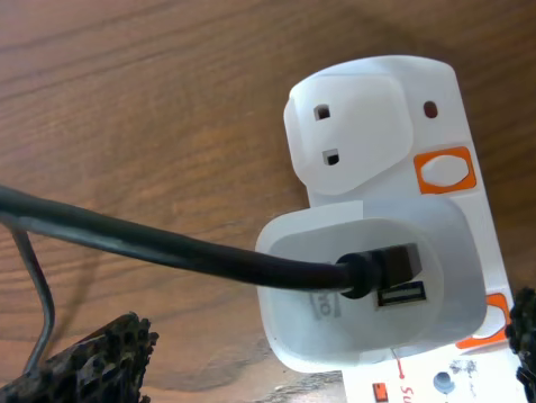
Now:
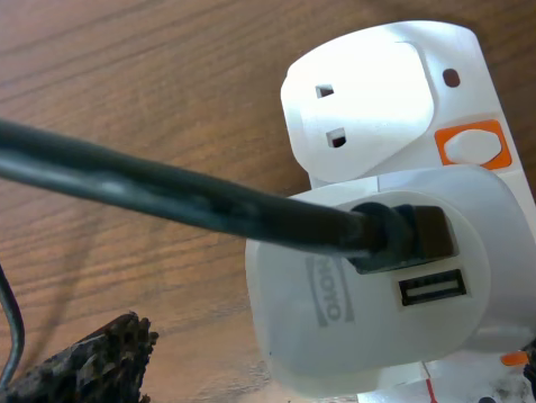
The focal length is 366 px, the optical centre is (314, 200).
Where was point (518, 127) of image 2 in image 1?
[486, 148]
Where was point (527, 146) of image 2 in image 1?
[492, 165]
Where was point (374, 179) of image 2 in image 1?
[361, 204]
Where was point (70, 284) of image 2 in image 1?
[90, 269]
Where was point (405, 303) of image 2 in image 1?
[380, 304]
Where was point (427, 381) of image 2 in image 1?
[397, 360]
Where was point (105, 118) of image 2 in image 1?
[117, 118]
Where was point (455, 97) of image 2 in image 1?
[432, 127]
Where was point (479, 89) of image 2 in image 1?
[452, 120]
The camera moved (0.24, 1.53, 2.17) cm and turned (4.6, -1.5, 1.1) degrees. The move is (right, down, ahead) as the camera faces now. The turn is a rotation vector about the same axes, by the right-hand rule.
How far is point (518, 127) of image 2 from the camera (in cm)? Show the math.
Same point in image 1: (486, 148)
Lens distortion: small
Without the rotation = (486, 148) rotated by (-4.6, 1.5, -1.1) degrees = (496, 174)
Disparity in y = 174 - 127 = 47 px
Pixels from centre = 174 - 200 = -26 px
Depth = (focal length * move down - pixels from centre * move ahead) / disparity = (366 * 1.53 - (-26) * 2.17) / 47 = (559.98 - (-56.42)) / 47 = 616.4 / 47 = 13.1 cm
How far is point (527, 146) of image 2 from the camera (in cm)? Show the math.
Same point in image 1: (492, 165)
Lens distortion: small
Without the rotation = (492, 165) rotated by (-4.6, 1.5, -1.1) degrees = (503, 191)
Disparity in y = 191 - 146 = 45 px
Pixels from centre = 191 - 200 = -9 px
Depth = (focal length * move down - pixels from centre * move ahead) / disparity = (366 * 1.53 - (-9) * 2.17) / 45 = (559.98 - (-19.53)) / 45 = 579.51 / 45 = 12.9 cm
